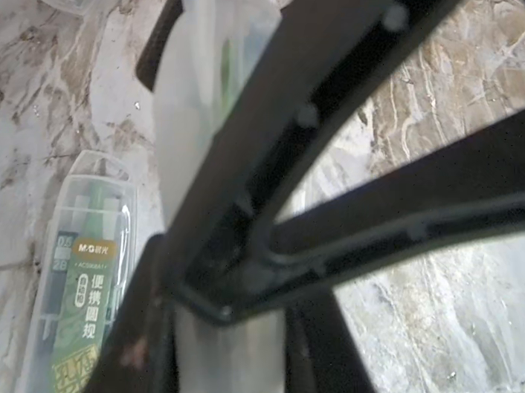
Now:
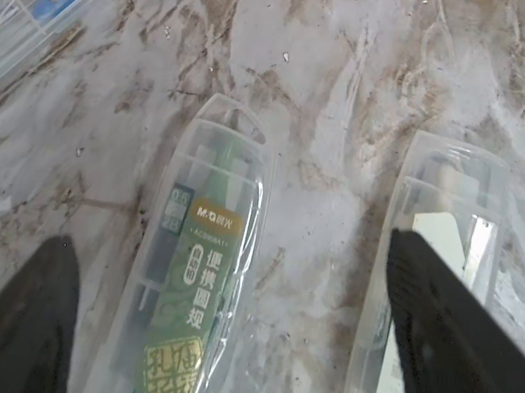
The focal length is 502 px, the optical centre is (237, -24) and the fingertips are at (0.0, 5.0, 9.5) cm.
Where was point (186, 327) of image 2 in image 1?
[83, 340]
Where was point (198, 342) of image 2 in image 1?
[94, 348]
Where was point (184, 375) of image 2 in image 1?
[86, 377]
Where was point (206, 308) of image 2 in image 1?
[96, 320]
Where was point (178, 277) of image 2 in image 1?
[70, 304]
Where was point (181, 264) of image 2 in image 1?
[71, 293]
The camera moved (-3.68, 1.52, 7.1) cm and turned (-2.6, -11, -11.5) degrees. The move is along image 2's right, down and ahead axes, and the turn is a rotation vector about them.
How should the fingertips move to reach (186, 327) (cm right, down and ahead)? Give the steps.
Same point in image 1: (83, 340)
Lens distortion: small, but non-square pixels can throw off triangulation
Depth by eye ≈ 18.8 cm
Right of the camera ≈ -1.9 cm
Down from the camera ≈ 12.3 cm
From the fingertips = (right, down, depth) - fingertips = (-1.9, 12.3, 18.8) - (0.0, 5.0, 9.5) = (-1.9, 7.3, 9.3) cm
Would the fingertips close on that exact spot? no
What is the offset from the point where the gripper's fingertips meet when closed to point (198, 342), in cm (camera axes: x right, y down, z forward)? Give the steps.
Same point in image 1: (94, 348)
Lens distortion: small, but non-square pixels can throw off triangulation
Depth by eye ≈ 18.3 cm
Right of the camera ≈ -1.4 cm
Down from the camera ≈ 12.5 cm
From the fingertips = (right, down, depth) - fingertips = (-1.4, 12.5, 18.3) - (0.0, 5.0, 9.5) = (-1.4, 7.5, 8.8) cm
Would the fingertips close on that exact spot? no
